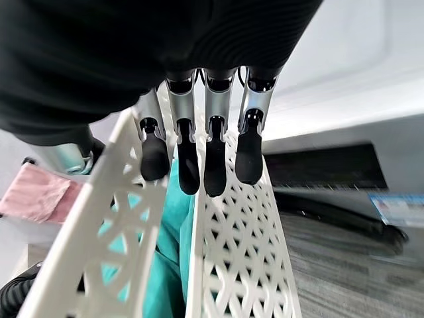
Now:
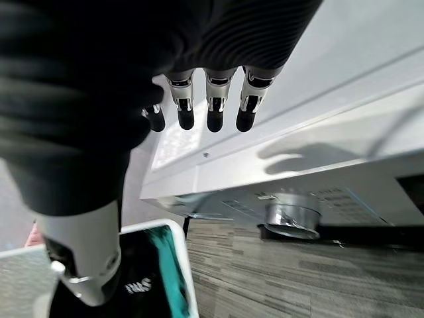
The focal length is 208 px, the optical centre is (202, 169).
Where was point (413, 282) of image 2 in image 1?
[319, 260]
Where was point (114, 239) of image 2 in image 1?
on the gripper
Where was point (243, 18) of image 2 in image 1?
on the gripper
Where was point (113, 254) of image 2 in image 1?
on the gripper
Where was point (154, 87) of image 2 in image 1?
on the gripper
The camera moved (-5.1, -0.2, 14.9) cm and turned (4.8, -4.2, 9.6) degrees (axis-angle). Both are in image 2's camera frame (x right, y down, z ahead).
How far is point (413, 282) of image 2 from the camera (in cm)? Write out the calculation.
Same point in image 1: (319, 260)
Lens distortion: too large to triangulate
Estimated depth ≈ 60.2 cm
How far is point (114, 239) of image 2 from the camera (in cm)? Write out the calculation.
Same point in image 1: it moves with the camera, so can't triangulate
Estimated depth ≈ 7.2 cm
